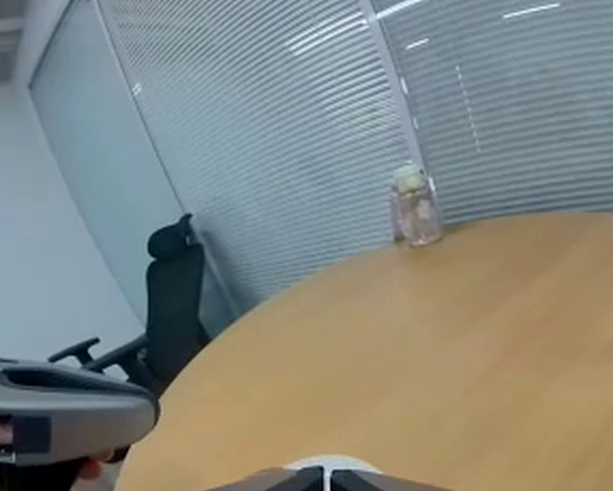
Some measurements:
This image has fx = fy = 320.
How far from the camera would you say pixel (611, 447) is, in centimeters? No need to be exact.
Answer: It's roughly 15 centimeters from the lens.
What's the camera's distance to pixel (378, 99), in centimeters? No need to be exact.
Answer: Roughly 90 centimeters.
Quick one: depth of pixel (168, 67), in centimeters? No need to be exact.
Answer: Maybe 123 centimeters.
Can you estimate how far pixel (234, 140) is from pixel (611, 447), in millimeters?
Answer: They're about 1270 millimeters apart.
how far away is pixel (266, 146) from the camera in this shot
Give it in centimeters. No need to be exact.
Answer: Depth: 114 centimeters.
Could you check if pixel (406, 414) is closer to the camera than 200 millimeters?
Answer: No
